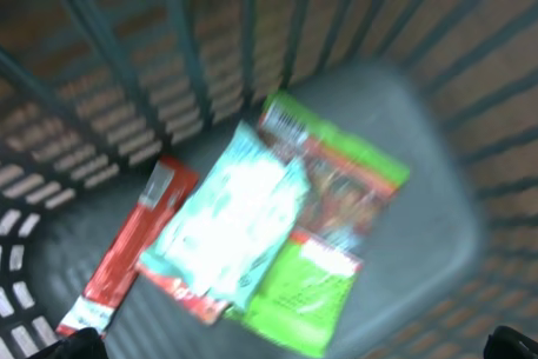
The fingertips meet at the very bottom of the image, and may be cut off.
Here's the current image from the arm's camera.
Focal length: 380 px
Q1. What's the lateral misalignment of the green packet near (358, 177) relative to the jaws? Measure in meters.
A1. 0.051 meters to the right

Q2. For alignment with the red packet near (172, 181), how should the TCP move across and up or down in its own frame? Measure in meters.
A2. 0.100 meters to the left, 0.040 meters down

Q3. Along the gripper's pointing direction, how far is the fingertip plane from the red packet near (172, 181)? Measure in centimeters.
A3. ~21.4 centimeters

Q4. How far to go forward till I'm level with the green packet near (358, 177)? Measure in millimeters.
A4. ~234 millimeters

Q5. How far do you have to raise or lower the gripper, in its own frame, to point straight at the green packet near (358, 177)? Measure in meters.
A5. 0.043 meters down

